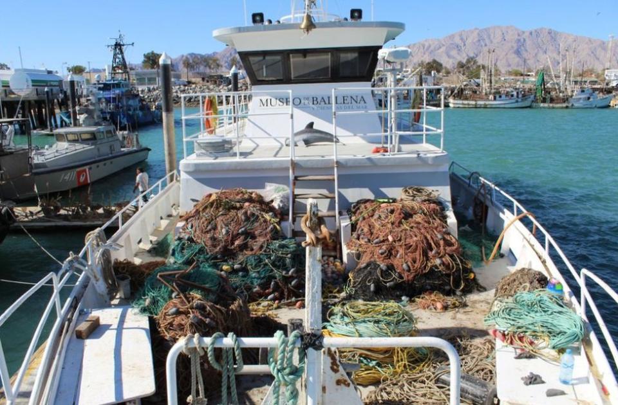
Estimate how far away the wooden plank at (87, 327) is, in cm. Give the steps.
Endpoints: (98, 315), (76, 338)
Real span ~ 31.0 cm
Span in pixels = sqrt((98 - 76)**2 + (338 - 315)**2) = 32 px
Focal length ~ 510 px
Depth = focal length * real span / span in pixels = 510 * 31.0 / 32 = 494.1 cm
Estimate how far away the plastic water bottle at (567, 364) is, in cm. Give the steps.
Endpoints: (569, 348), (565, 384)
Real span ~ 34.1 cm
Span in pixels = sqrt((569 - 565)**2 + (384 - 348)**2) = 36 px
Depth = focal length * real span / span in pixels = 510 * 34.1 / 36 = 483.1 cm
